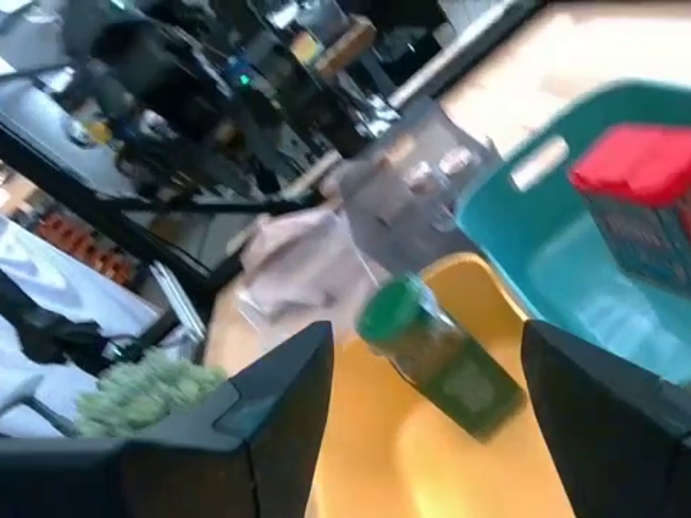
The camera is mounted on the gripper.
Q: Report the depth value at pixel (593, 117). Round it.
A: Depth: 30cm.
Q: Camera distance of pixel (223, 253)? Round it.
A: Estimated at 86cm.
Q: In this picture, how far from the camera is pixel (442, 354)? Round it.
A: Close to 24cm.
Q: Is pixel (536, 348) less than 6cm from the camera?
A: No
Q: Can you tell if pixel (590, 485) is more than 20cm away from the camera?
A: No
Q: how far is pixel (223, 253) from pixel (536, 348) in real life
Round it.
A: Estimated: 81cm.
